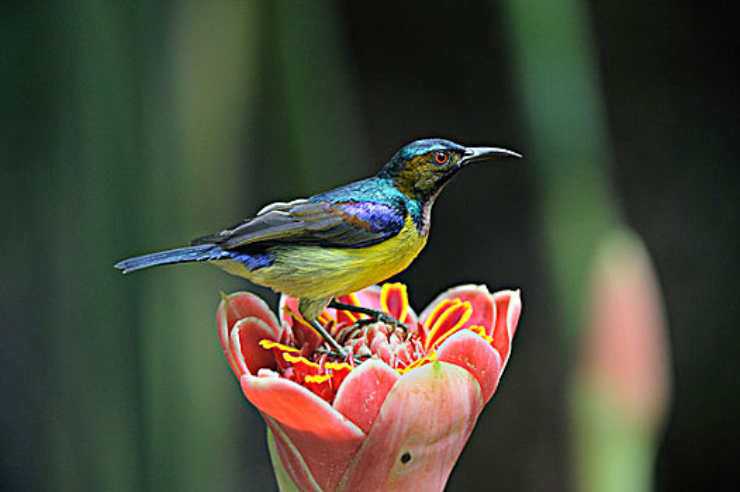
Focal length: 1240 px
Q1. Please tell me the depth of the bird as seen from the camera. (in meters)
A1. 0.38

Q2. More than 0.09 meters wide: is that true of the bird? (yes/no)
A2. No.

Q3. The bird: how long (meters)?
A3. 0.13

